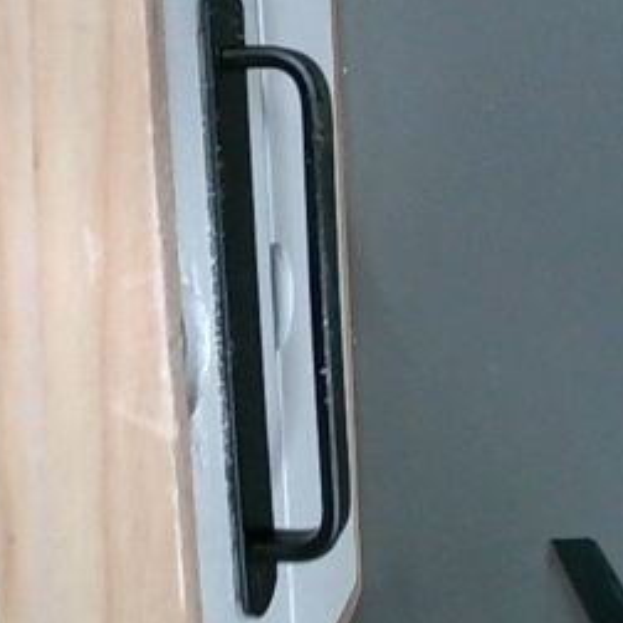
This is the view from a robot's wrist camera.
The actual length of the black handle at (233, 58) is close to 0.166m.
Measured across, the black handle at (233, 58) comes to 0.040m.
